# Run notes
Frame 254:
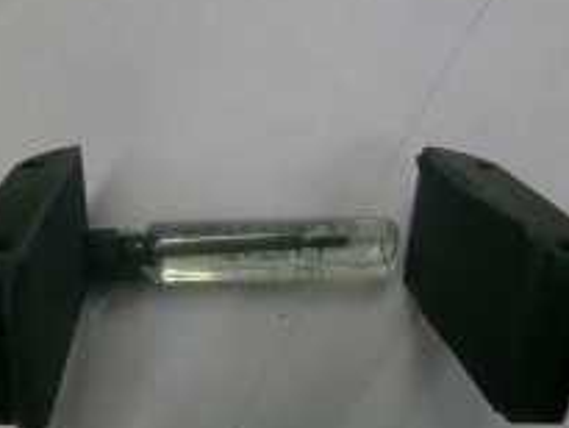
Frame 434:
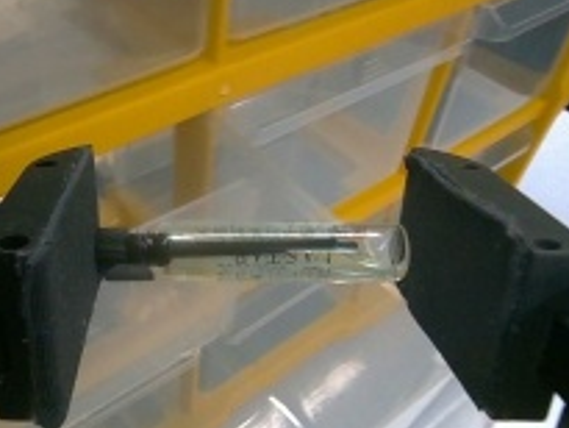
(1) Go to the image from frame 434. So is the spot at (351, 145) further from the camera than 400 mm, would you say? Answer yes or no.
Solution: no
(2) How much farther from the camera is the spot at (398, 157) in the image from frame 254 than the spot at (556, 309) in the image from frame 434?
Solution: 32 mm
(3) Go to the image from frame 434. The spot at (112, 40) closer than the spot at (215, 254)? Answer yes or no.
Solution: no
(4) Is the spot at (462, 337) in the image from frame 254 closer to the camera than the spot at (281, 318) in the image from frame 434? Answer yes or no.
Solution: yes
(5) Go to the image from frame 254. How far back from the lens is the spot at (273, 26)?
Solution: approximately 121 mm
